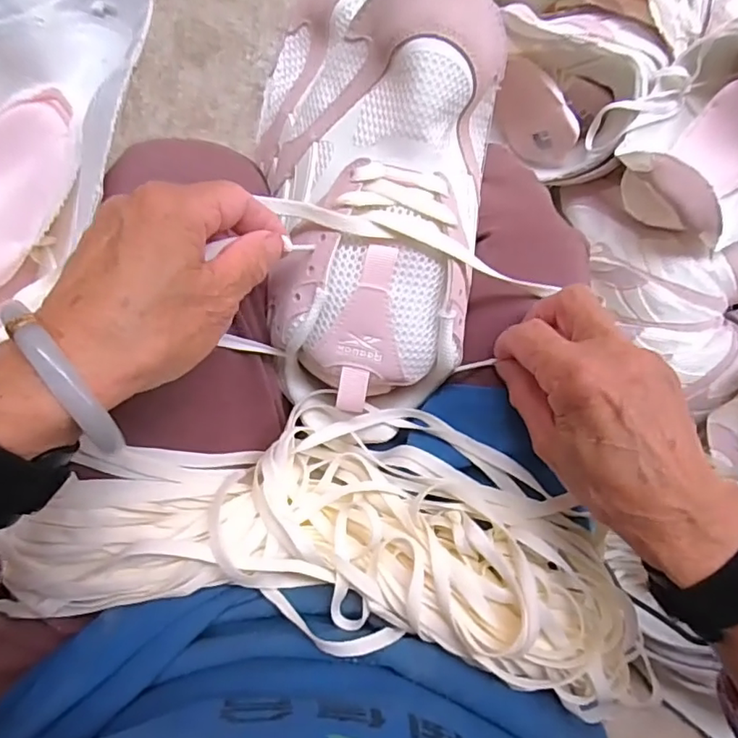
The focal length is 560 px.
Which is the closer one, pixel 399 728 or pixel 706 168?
pixel 399 728

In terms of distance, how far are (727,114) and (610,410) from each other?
1.688 feet

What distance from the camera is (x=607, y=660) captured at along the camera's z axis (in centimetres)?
30.2

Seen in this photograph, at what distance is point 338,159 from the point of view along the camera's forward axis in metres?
0.291

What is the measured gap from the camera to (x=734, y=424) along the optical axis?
1.877ft

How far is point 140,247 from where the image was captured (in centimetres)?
20.0

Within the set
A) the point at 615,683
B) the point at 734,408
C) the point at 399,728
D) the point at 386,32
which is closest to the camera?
the point at 399,728

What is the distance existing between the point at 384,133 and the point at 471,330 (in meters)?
0.119

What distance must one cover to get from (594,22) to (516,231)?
433 mm

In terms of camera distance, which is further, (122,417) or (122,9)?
(122,9)

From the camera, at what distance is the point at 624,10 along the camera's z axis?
614 millimetres

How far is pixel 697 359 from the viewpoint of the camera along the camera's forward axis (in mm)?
620

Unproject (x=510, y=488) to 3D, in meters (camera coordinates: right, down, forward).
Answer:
(0.082, 0.069, 0.321)

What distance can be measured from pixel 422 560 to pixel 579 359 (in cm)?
13.8

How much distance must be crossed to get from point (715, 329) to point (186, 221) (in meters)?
0.632

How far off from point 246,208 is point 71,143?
13.7cm

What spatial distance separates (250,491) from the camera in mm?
317

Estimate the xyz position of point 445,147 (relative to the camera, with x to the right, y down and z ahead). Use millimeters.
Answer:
(39, -115, 292)

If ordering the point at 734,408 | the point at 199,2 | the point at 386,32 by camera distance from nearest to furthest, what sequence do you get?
the point at 386,32 → the point at 734,408 → the point at 199,2

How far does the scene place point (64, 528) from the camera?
0.912ft

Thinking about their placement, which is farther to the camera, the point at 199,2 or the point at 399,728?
the point at 199,2

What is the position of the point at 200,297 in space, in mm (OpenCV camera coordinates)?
(-65, -27, 213)

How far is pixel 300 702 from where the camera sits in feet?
0.805
